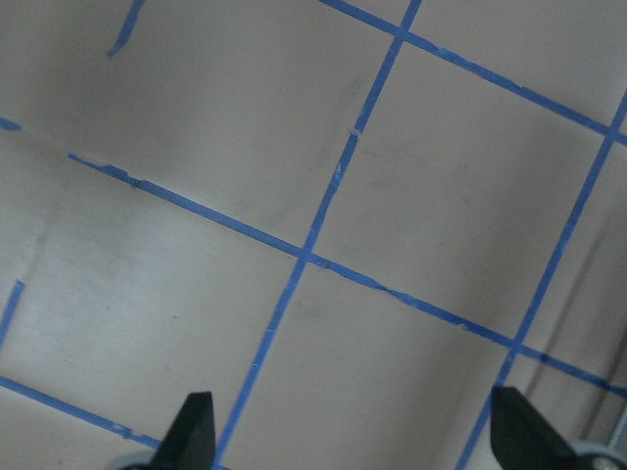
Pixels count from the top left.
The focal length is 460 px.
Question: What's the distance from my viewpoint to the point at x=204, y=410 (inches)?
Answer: Approximately 5.3 in.

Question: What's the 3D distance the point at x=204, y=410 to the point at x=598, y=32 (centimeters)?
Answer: Somewhere around 51.8 cm.

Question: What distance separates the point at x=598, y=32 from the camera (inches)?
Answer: I'd estimate 17.9 in.

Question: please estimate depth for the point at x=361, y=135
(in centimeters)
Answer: Depth: 45.5 cm.

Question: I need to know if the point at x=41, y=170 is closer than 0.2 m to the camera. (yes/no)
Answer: no

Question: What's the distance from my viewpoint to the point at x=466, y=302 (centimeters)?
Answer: The point at x=466, y=302 sits about 46.9 cm away.

